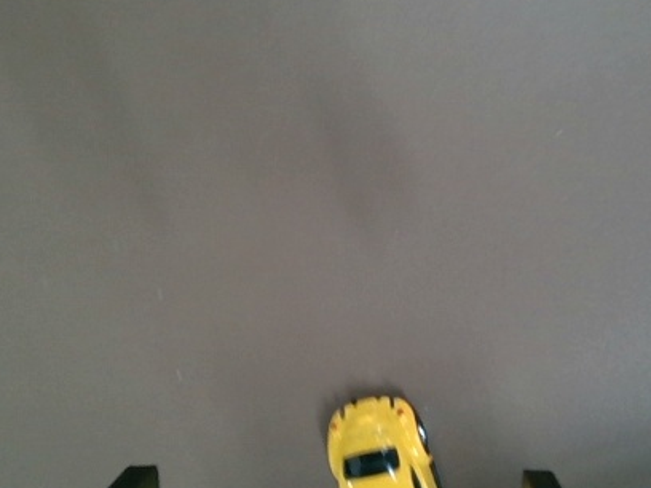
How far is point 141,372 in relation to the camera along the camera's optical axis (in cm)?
32.4

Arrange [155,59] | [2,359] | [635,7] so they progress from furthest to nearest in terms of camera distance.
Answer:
1. [2,359]
2. [155,59]
3. [635,7]

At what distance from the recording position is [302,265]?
0.298 meters

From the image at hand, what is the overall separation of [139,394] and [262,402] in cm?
6.5

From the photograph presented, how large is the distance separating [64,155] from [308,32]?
13.6cm

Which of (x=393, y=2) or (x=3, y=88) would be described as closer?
(x=393, y=2)

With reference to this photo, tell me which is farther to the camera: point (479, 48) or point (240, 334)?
point (240, 334)

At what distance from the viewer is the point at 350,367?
0.300 metres

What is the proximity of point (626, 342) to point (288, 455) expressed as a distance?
0.174 m

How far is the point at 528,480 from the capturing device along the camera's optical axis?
0.444ft

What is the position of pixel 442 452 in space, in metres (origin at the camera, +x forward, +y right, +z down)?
(0.296, 0.058, 0.102)

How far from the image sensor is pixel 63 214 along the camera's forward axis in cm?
32.2

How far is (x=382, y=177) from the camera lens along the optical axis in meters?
0.284

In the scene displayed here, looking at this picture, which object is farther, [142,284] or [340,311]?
[142,284]

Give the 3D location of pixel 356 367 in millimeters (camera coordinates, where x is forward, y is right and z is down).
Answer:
(299, 16, 60)

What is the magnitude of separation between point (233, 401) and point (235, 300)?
0.052 meters

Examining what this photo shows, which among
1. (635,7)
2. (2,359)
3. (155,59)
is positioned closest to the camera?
(635,7)

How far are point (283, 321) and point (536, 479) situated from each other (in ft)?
0.604

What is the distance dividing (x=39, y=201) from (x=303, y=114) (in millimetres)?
143

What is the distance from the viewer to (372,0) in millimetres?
275

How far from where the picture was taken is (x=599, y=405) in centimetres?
27.5

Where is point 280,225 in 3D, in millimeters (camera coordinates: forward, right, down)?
(298, -21, -9)

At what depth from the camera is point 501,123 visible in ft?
0.882
